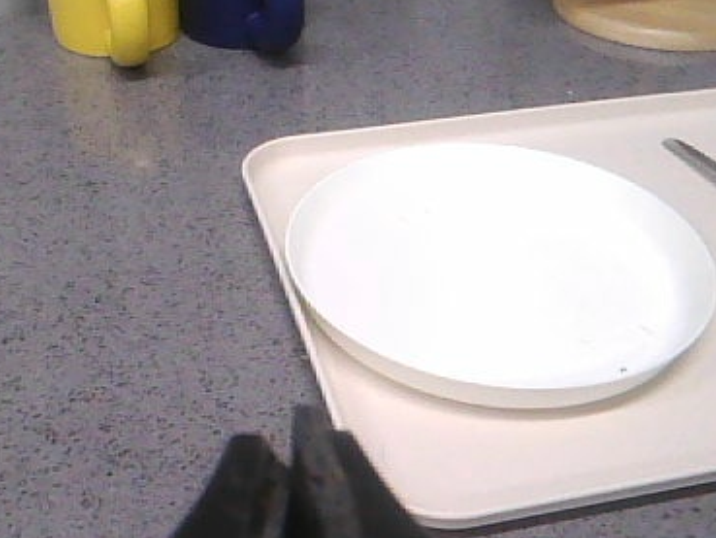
<question>i need the depth for the spot at (x=437, y=55)
Tell me briefly.</question>
<answer>Maybe 644 millimeters.</answer>
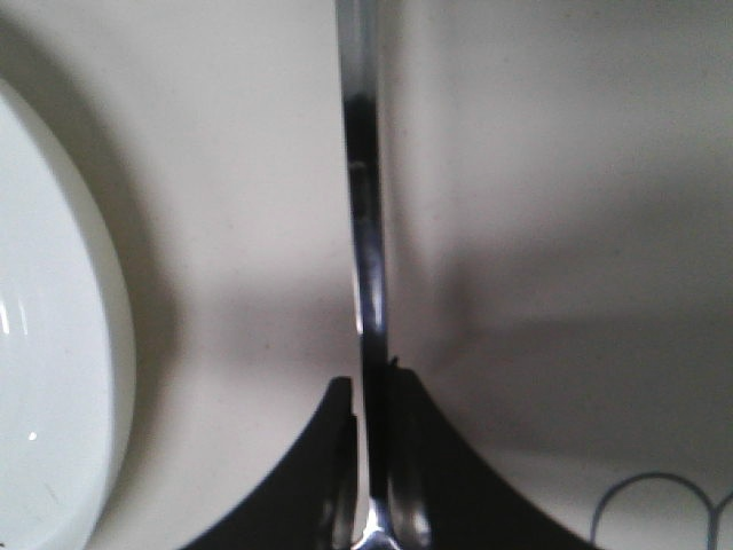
<question>i need the depth for the spot at (x=48, y=37)
Tell me briefly.</question>
<answer>Maybe 135 millimeters.</answer>
